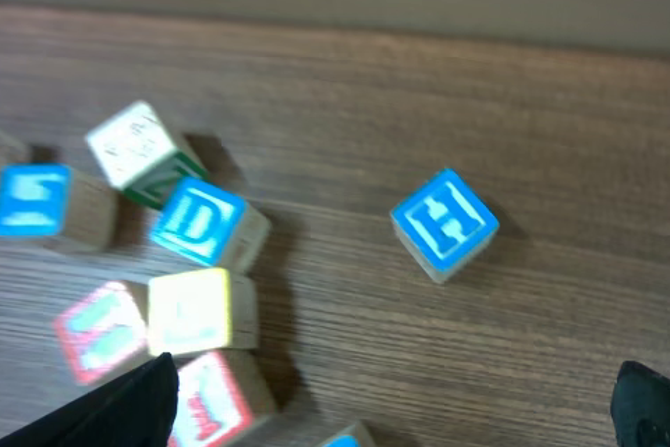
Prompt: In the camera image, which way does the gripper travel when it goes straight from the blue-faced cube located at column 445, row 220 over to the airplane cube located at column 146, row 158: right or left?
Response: Left.

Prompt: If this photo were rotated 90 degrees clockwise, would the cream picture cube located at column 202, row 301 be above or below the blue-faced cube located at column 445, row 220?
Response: Above.

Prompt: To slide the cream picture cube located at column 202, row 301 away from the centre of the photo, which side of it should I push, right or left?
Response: Right.

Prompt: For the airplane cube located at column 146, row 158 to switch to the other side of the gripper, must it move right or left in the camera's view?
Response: Right.

